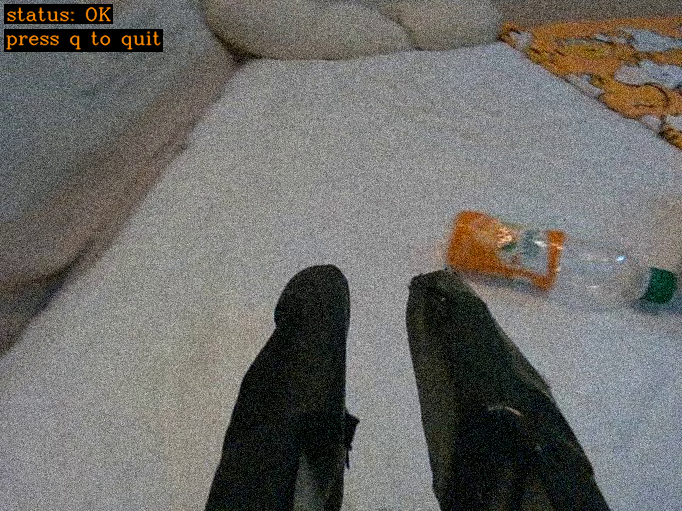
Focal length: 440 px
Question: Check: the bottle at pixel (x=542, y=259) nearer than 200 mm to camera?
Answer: Nope

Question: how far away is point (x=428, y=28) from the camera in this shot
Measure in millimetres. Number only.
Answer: 1057

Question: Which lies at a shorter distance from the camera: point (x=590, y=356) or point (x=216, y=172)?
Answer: point (x=590, y=356)

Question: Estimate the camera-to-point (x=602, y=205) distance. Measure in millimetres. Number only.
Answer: 502

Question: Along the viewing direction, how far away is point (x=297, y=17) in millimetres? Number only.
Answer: 1024

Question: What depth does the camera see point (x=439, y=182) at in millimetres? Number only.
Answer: 564

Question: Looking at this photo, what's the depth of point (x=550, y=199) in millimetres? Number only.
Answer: 518

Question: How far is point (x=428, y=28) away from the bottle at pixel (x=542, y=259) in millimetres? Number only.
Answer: 885

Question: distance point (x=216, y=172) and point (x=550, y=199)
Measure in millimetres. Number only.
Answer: 442

